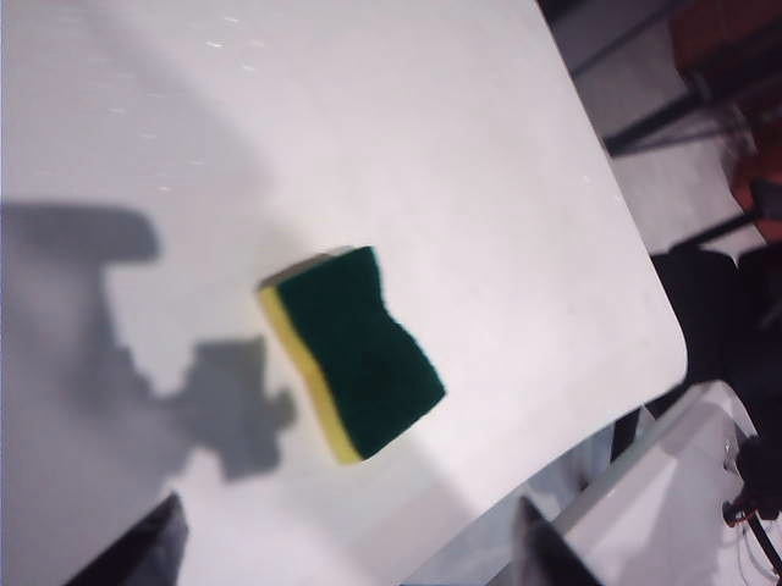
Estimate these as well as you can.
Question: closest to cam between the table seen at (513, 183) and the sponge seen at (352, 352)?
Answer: The sponge is closest.

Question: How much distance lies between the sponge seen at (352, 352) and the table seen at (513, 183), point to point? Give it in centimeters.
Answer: About 23.3cm apart.

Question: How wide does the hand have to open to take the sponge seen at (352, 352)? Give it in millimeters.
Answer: 64mm wide.

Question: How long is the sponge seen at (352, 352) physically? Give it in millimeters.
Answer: It's 112mm long.

